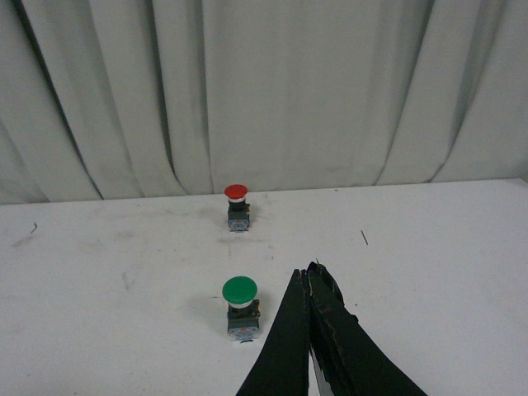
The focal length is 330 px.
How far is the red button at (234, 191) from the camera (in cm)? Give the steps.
Physical span ~ 3.8 cm
Edges: (224, 191), (247, 191)
Span in the image = 247 - 224 = 23 px
Distance from the camera = focal length * physical span / span in the image = 330 * 3.8 / 23 = 54.5 cm
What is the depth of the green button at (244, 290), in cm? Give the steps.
Physical span ~ 3.9 cm
Edges: (223, 290), (256, 290)
Span in the image = 256 - 223 = 33 px
Distance from the camera = focal length * physical span / span in the image = 330 * 3.9 / 33 = 39.0 cm
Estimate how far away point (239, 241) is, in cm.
57.3
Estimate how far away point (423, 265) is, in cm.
51.4
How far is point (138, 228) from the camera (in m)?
0.61
